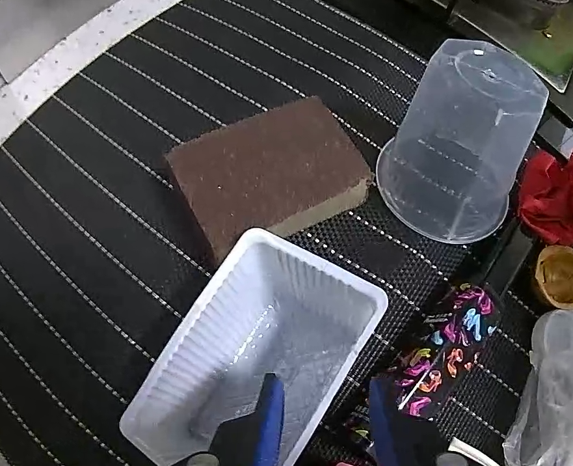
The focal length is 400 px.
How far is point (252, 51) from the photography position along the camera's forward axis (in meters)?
0.211

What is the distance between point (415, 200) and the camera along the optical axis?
0.161 m

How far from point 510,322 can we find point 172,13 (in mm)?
264

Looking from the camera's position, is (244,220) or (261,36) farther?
(261,36)

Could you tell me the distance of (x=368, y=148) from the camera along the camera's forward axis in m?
0.191

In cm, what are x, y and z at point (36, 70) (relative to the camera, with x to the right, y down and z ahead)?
(-15.7, -10.6, 20.0)

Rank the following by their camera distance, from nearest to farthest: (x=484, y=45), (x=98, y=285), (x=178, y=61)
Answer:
(x=484, y=45) < (x=98, y=285) < (x=178, y=61)

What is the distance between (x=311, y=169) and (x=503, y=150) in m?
0.073

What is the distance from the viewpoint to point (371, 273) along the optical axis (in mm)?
164

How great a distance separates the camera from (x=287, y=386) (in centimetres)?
14.3

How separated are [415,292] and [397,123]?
0.091 m

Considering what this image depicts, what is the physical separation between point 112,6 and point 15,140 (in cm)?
11.8

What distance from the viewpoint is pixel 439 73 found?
126 mm

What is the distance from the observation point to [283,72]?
0.206 m

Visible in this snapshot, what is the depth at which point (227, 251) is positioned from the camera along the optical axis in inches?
5.51

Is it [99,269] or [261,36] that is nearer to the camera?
[99,269]

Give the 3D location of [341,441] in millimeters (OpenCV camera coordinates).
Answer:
(19, 76, 132)

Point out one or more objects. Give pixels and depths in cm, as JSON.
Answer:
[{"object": "ribbed white plastic tray", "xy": [256, 350], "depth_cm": 14.8}]
